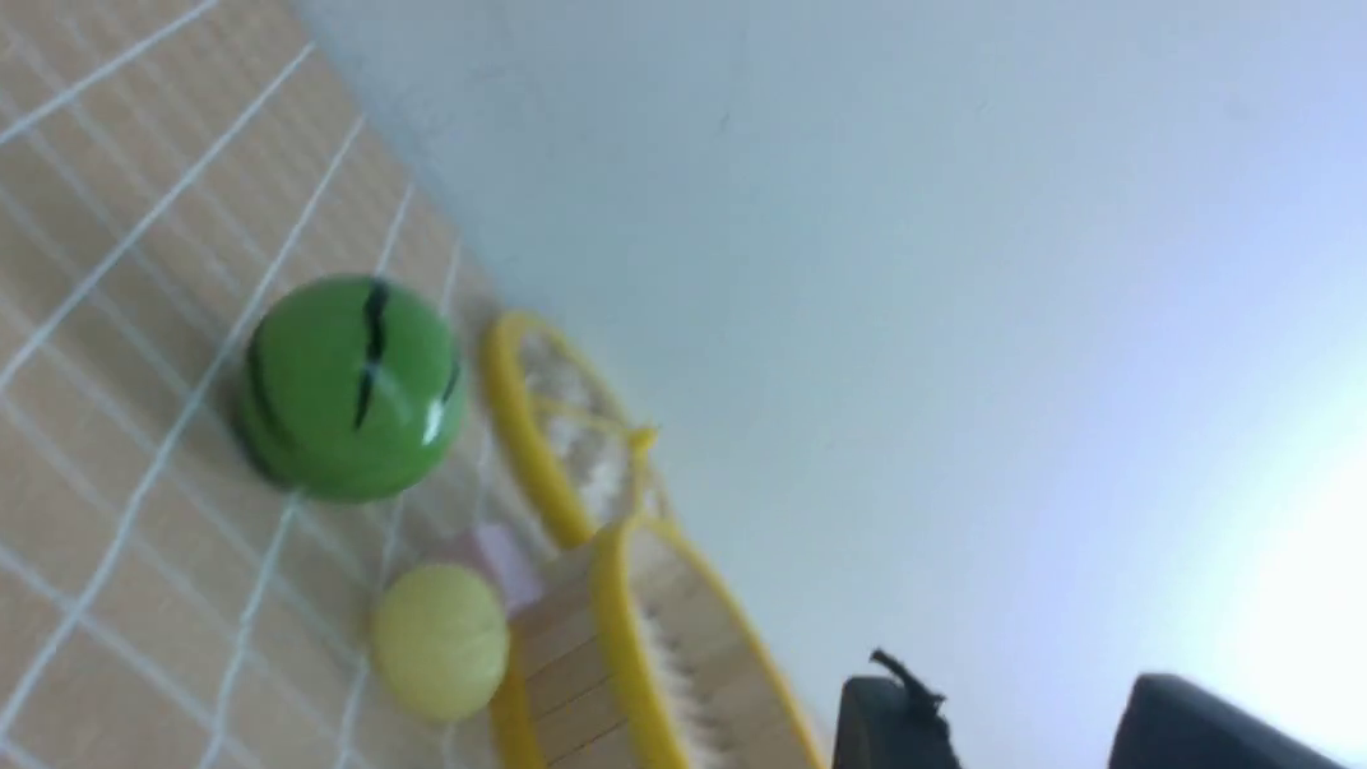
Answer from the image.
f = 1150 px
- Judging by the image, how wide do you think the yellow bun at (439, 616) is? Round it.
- around 5 centimetres
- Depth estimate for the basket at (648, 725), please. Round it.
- around 41 centimetres
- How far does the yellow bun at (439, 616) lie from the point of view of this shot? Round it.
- around 38 centimetres
